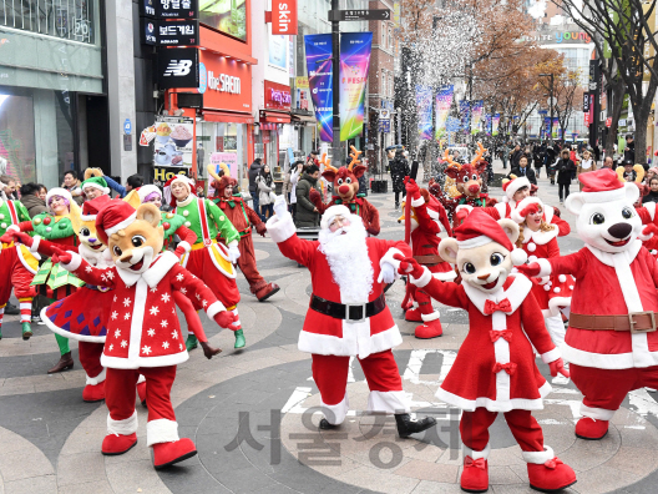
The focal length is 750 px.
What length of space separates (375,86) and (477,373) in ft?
158

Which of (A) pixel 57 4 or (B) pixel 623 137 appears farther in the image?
(B) pixel 623 137

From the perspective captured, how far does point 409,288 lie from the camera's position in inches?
360

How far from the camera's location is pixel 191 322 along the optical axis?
5.26 m

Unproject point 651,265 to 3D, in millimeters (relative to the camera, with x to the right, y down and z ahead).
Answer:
(2288, 128, 5277)

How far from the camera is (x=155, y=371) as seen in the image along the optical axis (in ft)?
17.0

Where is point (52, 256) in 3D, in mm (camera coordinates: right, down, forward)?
(-1984, 67, 5450)

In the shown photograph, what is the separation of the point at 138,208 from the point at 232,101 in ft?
68.0

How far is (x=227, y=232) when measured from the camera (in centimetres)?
851

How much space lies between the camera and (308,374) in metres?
7.22

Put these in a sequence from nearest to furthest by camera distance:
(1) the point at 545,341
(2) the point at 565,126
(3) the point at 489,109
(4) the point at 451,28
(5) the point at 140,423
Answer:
(1) the point at 545,341 → (5) the point at 140,423 → (4) the point at 451,28 → (3) the point at 489,109 → (2) the point at 565,126

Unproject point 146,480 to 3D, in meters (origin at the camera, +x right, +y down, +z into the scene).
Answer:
(-1.20, 1.53, 4.96)

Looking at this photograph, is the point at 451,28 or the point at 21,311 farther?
the point at 451,28

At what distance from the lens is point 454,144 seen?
3757cm

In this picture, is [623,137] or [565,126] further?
[565,126]

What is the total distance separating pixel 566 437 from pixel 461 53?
33061 mm

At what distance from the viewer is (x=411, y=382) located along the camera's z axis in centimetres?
691

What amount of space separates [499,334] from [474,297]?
279mm

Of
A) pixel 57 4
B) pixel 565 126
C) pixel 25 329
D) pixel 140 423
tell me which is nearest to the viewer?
pixel 140 423

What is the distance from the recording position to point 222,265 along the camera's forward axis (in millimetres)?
8392

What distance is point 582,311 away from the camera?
5.27 meters

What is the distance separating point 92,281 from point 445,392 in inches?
105

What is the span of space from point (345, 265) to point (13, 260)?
4855mm
